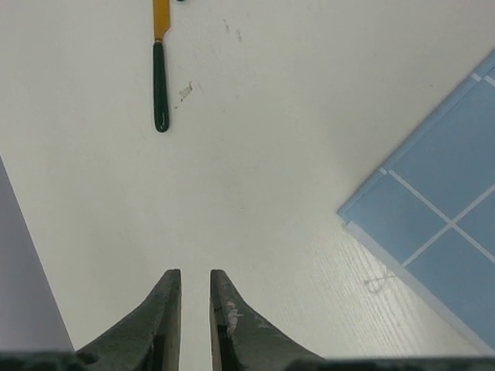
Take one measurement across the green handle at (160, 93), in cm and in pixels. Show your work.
Physical size ≈ 8.4 cm
Edge pixels: (159, 41), (162, 132)
Size in the image = √((162 - 159)² + (132 - 41)²) = 91 px
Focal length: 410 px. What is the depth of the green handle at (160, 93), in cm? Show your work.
Distance from the camera = focal length × physical size / size in the image = 410 × 8.4 / 91 = 37.8 cm
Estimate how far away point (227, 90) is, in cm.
35.6
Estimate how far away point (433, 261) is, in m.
0.291
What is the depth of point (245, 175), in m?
0.356
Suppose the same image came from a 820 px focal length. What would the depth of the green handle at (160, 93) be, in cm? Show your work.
Distance from the camera = focal length × physical size / size in the image = 820 × 8.4 / 91 = 75.7 cm
